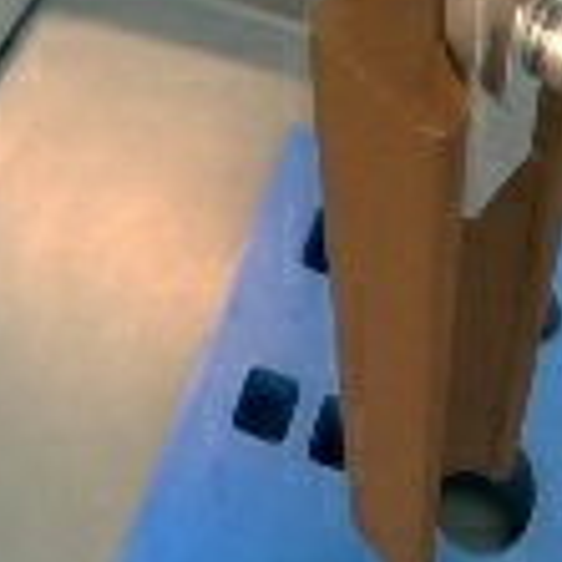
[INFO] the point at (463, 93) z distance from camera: 0.112 meters
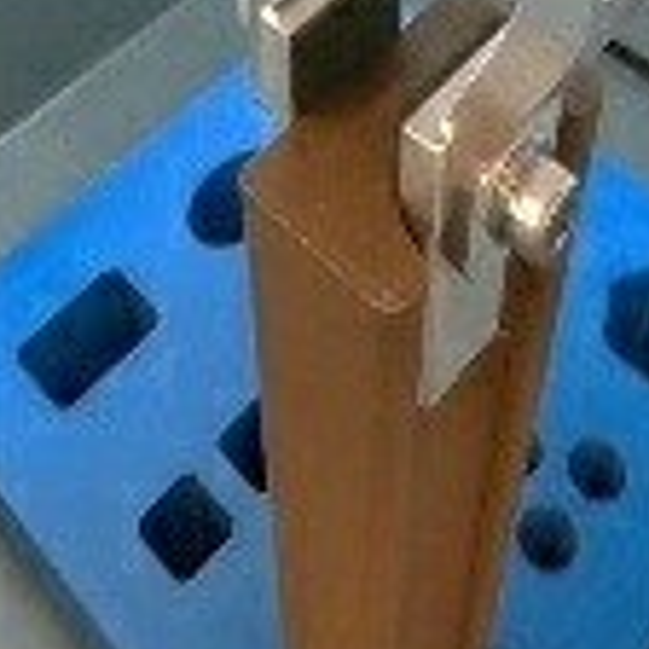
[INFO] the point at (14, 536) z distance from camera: 0.294 meters
